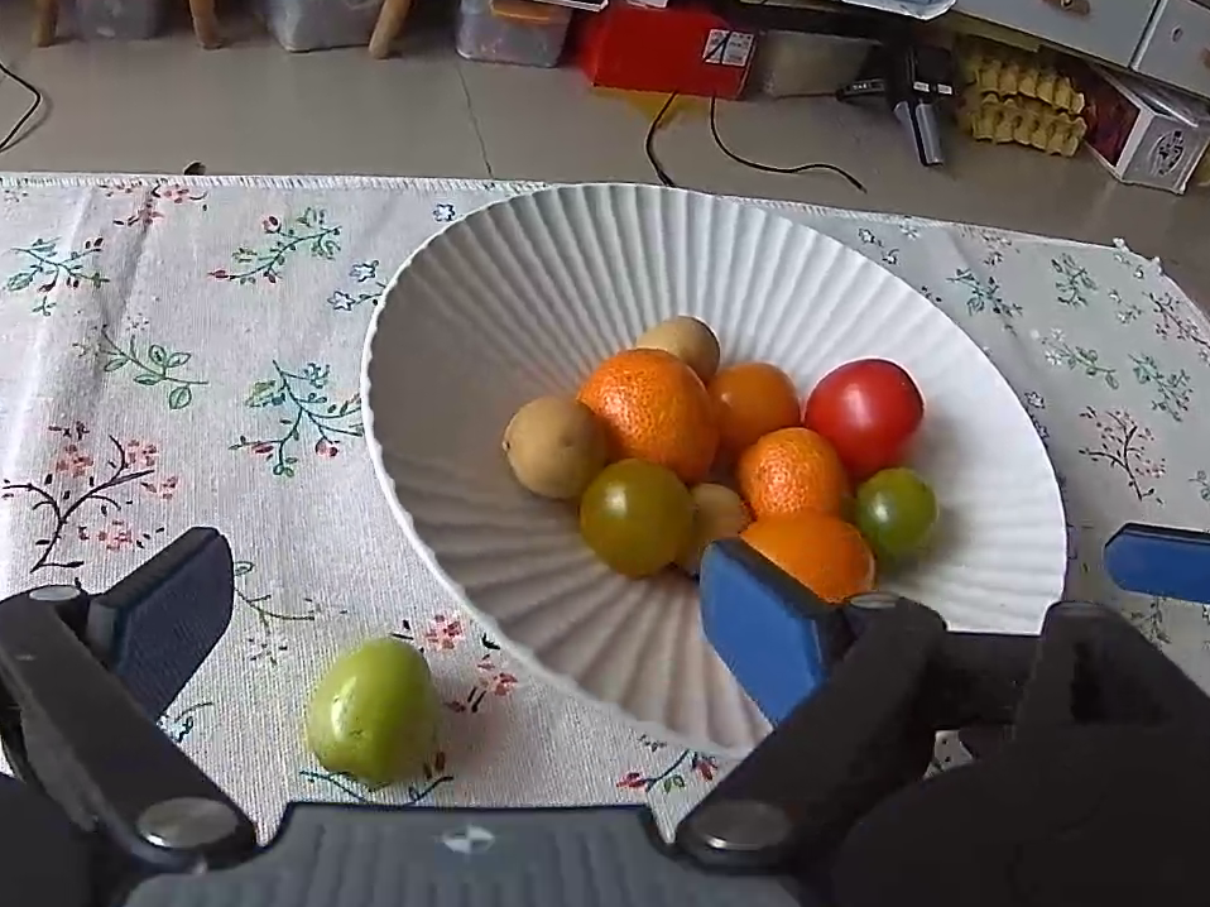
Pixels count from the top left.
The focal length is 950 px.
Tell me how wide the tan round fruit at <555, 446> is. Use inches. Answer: about 1.0 inches
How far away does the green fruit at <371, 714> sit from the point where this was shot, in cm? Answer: about 18.8 centimetres
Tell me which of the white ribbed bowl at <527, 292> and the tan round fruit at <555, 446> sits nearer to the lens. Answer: the tan round fruit
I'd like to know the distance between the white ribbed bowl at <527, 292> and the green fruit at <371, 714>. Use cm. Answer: about 14.2 centimetres
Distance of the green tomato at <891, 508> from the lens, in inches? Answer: about 9.1 inches
